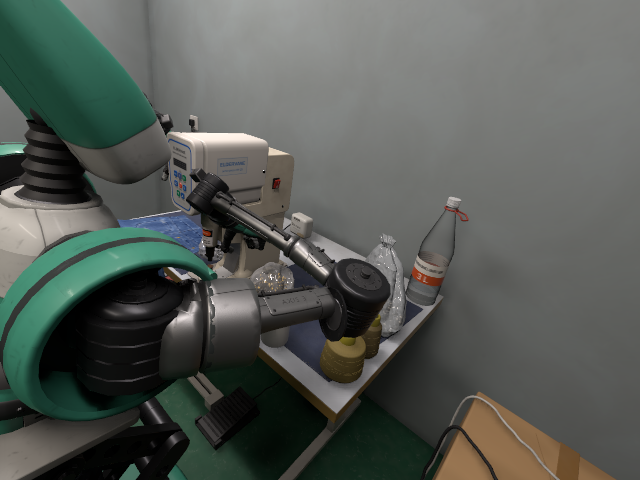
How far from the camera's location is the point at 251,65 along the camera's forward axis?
160.2cm

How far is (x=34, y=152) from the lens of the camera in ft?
1.204

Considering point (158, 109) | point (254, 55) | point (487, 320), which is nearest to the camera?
point (487, 320)

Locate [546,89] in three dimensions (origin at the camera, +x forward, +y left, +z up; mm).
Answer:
(891, -647, 430)

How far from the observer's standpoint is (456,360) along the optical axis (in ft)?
4.173

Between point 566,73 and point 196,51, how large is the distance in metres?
1.856

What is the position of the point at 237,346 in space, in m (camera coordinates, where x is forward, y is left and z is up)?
(0.328, 0.087, -0.112)

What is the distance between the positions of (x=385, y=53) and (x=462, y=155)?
1.566 feet

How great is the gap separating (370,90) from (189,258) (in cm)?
113.5

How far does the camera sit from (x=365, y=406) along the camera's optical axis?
1591mm

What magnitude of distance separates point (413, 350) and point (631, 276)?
79.3cm

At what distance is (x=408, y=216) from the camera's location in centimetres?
125.4

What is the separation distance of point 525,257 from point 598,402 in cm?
50.7

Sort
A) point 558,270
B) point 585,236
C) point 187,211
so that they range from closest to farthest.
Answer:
point 187,211 → point 585,236 → point 558,270

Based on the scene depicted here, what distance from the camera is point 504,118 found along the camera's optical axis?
0.971 metres

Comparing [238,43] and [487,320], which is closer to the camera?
[487,320]

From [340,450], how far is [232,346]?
134.3 centimetres

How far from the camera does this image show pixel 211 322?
31.5cm

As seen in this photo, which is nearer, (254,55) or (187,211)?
(187,211)

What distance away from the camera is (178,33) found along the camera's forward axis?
6.331ft

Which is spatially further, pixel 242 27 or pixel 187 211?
pixel 242 27

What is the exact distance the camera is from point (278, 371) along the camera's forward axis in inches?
31.88

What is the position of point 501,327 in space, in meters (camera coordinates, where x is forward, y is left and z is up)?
(1.128, -0.656, -0.316)
